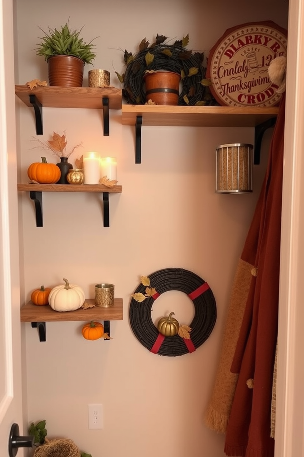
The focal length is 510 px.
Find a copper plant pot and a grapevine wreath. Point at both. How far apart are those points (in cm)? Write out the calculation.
Copper plant pot: pixel (65, 71), depth ≈ 220.7 cm
Grapevine wreath: pixel (166, 63), depth ≈ 235.7 cm
Offset across the image ≈ 44.5 cm
Depth offset = 235.7 - 220.7 = 15.0 cm
Total distance = √(offset across the image² + depth offset²) = √(44.5² + 15.0²) = 47.0 cm
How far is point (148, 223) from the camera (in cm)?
245.8
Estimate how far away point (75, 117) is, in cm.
239.3
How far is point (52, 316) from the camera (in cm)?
223.0
